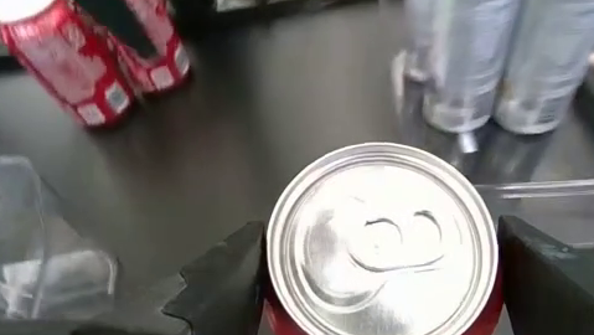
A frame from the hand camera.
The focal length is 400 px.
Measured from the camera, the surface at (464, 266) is 88 mm away.
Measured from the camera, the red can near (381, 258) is 92 mm away.
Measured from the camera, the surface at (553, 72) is 266 mm away.
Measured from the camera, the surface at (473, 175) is 312 mm away.
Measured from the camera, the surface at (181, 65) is 429 mm away.
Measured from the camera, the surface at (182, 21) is 502 mm away.
